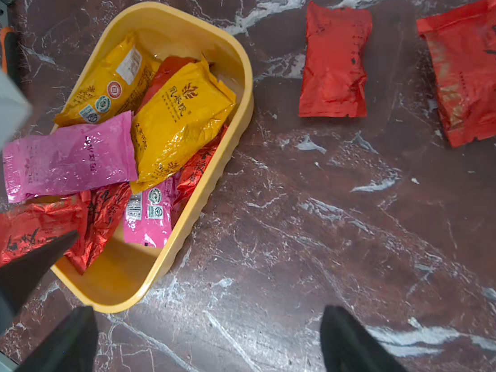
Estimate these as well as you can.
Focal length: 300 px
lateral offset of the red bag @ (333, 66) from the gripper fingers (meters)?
0.103 right
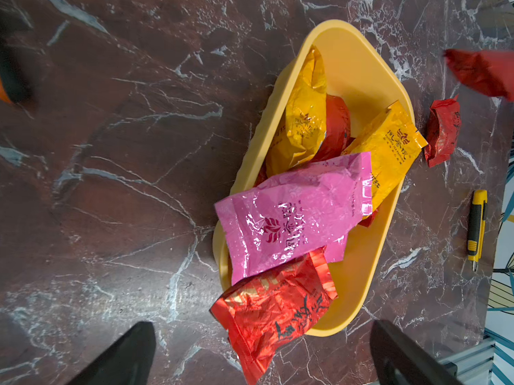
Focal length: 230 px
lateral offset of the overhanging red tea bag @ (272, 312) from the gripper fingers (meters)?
0.006 right
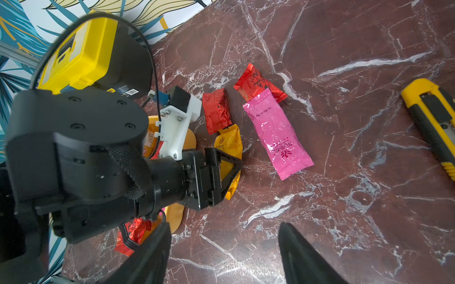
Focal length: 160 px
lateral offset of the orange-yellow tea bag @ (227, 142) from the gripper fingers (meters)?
0.006 right
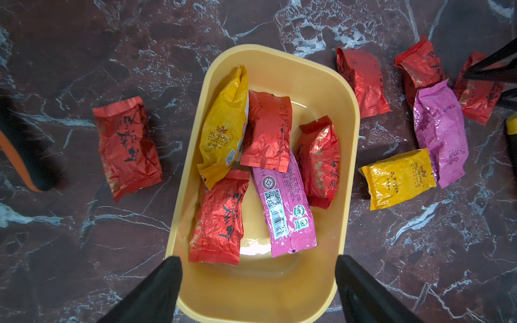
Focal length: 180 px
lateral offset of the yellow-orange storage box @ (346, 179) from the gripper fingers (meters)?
0.092 right
